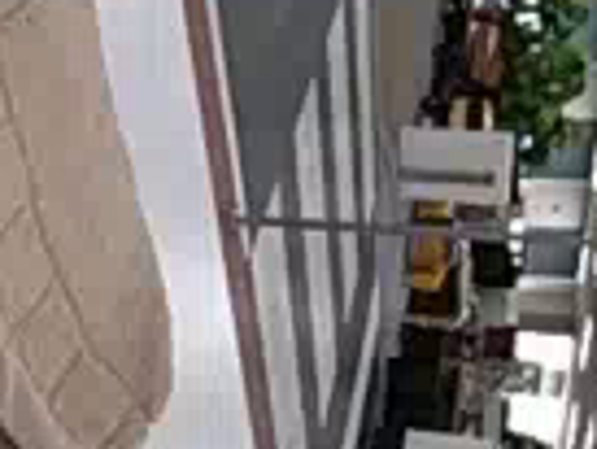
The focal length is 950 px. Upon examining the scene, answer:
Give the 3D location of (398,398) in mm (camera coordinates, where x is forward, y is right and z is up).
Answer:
(8876, 878, -1605)

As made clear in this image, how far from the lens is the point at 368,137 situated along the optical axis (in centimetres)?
684.3

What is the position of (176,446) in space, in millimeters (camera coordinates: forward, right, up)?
(577, -77, -138)

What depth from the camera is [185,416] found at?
58.7 centimetres

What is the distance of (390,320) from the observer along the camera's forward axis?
27.795 feet

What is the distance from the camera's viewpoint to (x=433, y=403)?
8899 millimetres

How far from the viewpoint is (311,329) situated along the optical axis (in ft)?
17.447

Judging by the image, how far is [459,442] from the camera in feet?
27.348

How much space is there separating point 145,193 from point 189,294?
100mm

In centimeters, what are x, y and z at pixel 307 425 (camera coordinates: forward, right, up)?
(535.6, 2.9, -112.9)

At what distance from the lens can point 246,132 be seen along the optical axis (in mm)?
3887

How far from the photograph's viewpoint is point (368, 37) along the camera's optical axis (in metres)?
6.645

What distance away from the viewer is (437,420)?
887.1cm
